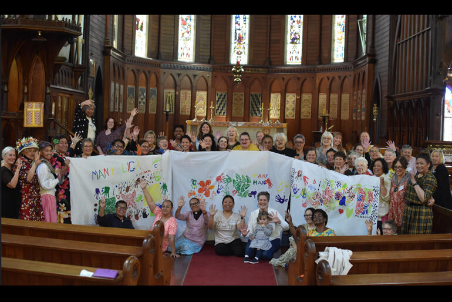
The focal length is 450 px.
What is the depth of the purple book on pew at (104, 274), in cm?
327.1
